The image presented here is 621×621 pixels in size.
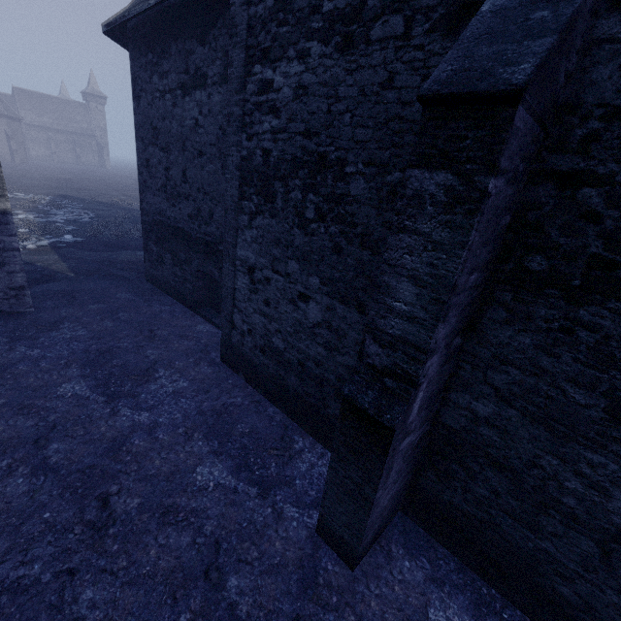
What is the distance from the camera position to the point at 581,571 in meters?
3.00

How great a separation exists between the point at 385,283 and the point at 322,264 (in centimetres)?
191

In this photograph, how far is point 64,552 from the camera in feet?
11.2

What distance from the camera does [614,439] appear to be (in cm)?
264

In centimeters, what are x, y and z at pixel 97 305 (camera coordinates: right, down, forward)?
(-614, -15, 895)

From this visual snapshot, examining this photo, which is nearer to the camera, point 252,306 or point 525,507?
point 525,507

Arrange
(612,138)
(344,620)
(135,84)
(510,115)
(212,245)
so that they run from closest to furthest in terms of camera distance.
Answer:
(510,115) → (612,138) → (344,620) → (212,245) → (135,84)

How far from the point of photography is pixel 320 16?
3.77m

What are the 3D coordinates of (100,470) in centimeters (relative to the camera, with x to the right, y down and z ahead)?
(-295, 224, 436)

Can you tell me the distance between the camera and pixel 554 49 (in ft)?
6.31

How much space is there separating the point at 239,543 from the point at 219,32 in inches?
336

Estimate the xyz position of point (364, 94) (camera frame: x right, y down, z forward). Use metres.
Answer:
(0.62, -2.49, 3.58)

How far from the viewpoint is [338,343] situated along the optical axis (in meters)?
4.60

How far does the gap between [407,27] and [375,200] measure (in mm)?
1655

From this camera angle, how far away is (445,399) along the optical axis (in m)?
3.61

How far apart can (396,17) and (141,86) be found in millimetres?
8413

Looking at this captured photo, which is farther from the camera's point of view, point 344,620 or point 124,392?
point 124,392

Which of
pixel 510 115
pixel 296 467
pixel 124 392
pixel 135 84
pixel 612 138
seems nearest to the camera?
pixel 510 115

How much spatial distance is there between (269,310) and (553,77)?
450 centimetres

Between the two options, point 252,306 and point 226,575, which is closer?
point 226,575

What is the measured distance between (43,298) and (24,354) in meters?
3.22

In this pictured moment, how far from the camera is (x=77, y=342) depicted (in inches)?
281

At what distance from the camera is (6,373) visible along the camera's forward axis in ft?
19.3
